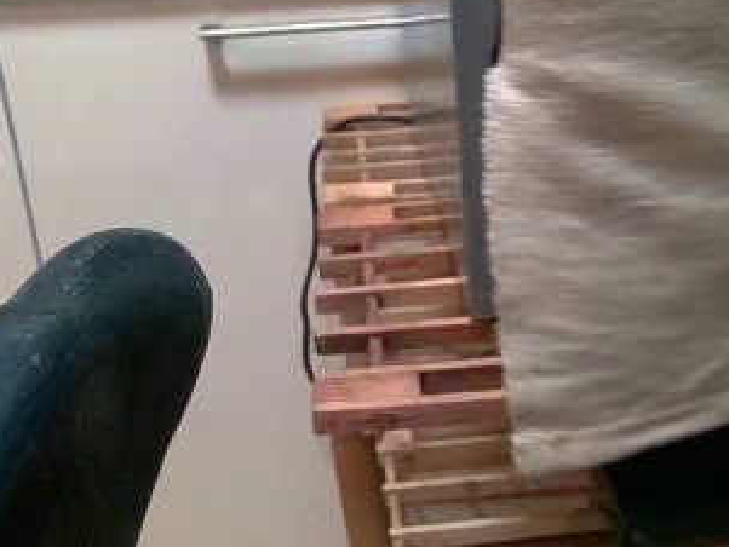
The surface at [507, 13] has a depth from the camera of 34.6 centimetres.
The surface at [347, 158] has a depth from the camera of 79.0 centimetres.
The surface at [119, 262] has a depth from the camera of 9.1 centimetres.
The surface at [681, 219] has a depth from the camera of 37.3 centimetres.
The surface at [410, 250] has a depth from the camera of 62.1 centimetres.
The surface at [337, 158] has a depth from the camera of 79.1 centimetres.
